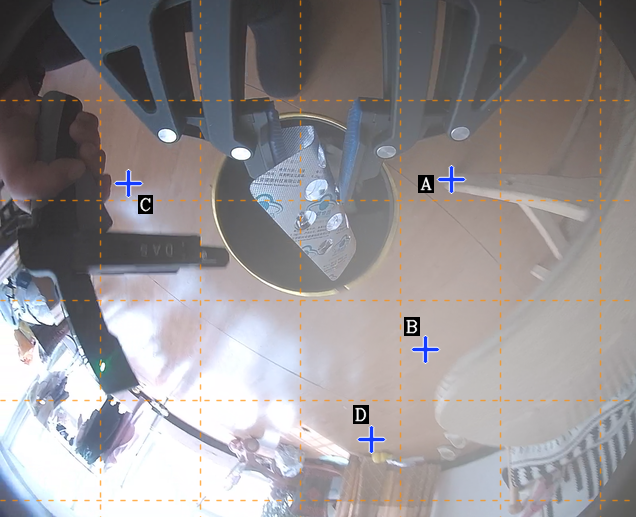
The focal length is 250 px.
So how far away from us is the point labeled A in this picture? 42.7 cm
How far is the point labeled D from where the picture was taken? 116.5 cm
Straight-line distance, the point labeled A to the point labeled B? 54.1 cm
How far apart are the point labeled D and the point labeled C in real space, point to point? 177.3 cm
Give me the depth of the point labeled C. 65.6 cm
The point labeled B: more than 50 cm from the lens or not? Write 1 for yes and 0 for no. 1
